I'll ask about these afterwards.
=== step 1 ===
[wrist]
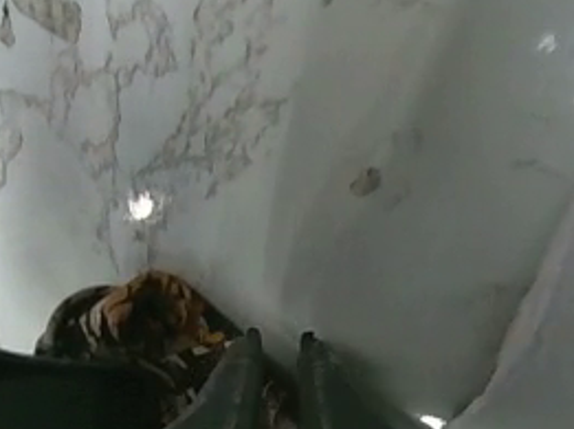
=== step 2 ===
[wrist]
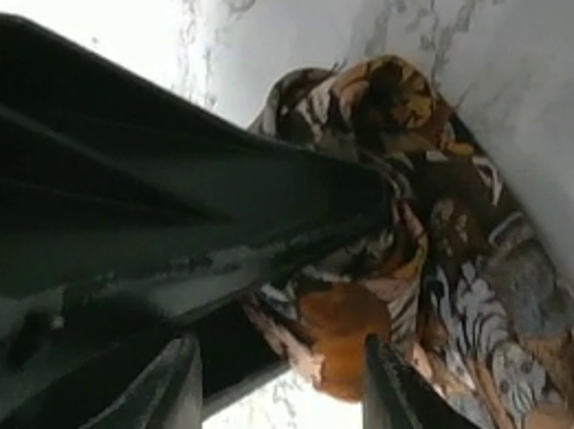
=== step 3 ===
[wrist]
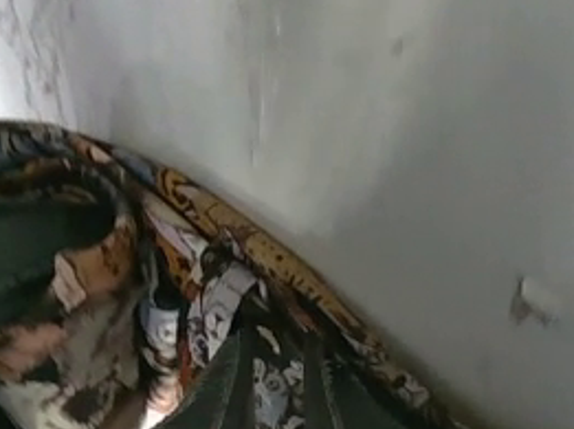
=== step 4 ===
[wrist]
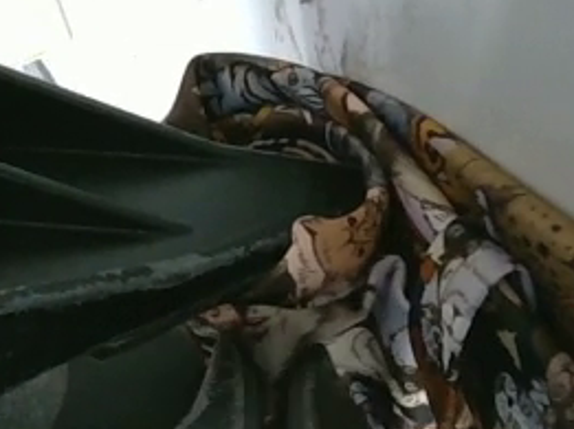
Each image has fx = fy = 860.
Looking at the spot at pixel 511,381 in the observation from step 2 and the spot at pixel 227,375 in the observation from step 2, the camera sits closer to the spot at pixel 511,381 in the observation from step 2.
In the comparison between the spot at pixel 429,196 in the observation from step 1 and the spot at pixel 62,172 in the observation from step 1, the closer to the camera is the spot at pixel 429,196 in the observation from step 1.
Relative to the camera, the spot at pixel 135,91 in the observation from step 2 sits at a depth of 6 inches.
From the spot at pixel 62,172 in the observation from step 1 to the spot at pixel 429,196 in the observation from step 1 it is 4 inches.
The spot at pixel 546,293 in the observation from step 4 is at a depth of 4 inches.
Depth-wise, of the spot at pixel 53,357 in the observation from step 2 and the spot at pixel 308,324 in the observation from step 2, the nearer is the spot at pixel 53,357 in the observation from step 2.
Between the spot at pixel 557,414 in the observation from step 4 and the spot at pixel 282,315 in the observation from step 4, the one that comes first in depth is the spot at pixel 557,414 in the observation from step 4.
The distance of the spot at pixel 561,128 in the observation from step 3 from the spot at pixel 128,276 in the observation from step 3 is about 4 inches.
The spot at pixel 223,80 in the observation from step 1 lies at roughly 6 inches from the camera.
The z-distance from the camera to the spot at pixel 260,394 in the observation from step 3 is 6 inches.
